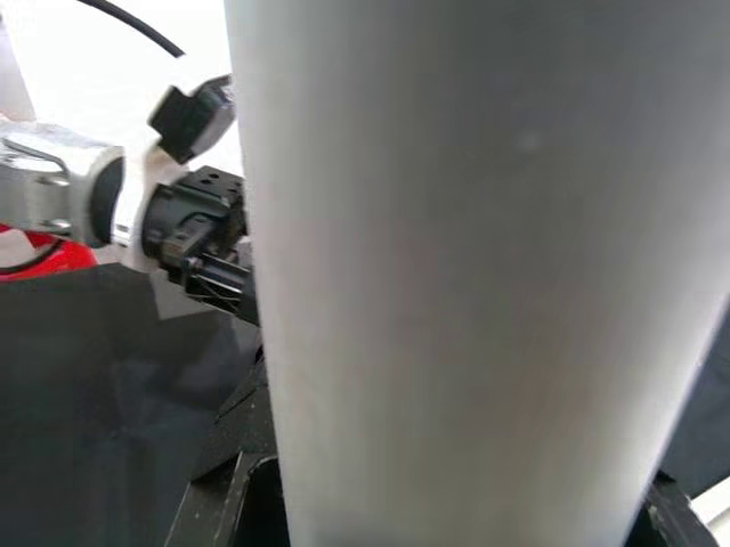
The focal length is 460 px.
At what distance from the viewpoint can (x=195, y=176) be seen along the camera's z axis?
9.24 inches

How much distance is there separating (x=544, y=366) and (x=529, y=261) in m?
0.012

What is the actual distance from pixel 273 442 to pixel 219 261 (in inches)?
6.82

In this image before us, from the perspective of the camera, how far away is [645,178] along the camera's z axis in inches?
1.54

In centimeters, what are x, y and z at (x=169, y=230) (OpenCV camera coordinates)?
(-9.2, -1.8, 21.8)

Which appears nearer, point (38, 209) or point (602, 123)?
point (602, 123)

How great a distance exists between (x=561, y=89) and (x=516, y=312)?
0.020 m

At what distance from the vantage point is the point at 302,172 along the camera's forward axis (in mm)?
45

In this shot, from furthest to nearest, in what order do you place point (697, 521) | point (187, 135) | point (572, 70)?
point (187, 135)
point (697, 521)
point (572, 70)

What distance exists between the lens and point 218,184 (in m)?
0.234

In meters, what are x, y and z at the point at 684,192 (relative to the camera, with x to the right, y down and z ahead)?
(0.028, -0.007, 0.040)

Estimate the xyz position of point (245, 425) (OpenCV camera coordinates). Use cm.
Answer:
(-1.8, 2.3, 6.8)

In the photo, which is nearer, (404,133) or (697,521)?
(404,133)

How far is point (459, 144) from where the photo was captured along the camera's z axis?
0.128ft

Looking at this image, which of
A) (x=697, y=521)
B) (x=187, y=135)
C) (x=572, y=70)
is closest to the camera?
(x=572, y=70)

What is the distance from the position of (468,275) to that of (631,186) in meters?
0.016

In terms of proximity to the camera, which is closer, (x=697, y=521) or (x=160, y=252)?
(x=697, y=521)

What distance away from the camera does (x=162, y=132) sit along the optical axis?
0.659 ft

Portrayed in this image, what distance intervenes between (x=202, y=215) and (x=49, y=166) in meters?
0.073

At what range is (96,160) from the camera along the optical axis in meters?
0.219

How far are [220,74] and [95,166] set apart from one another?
0.081 metres

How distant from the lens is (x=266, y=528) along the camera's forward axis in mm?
62

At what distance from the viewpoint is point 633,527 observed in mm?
65
